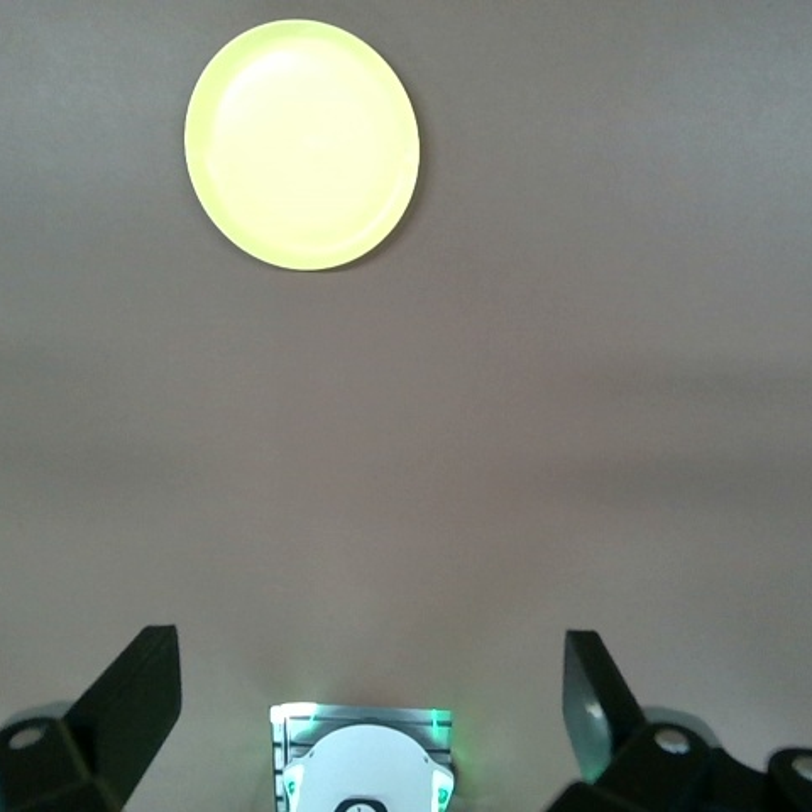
Operator: Hey, how wide's the yellow plate in m? Format: JSON
Robot: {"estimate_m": 0.189}
